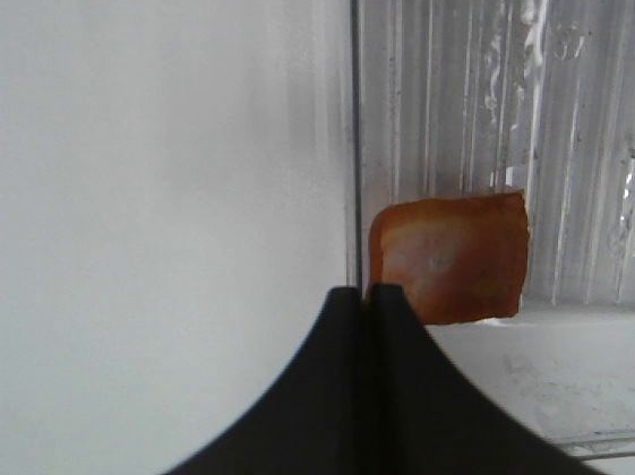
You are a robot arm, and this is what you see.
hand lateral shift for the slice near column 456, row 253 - 3 centimetres to the right.
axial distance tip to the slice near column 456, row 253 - 6 centimetres.
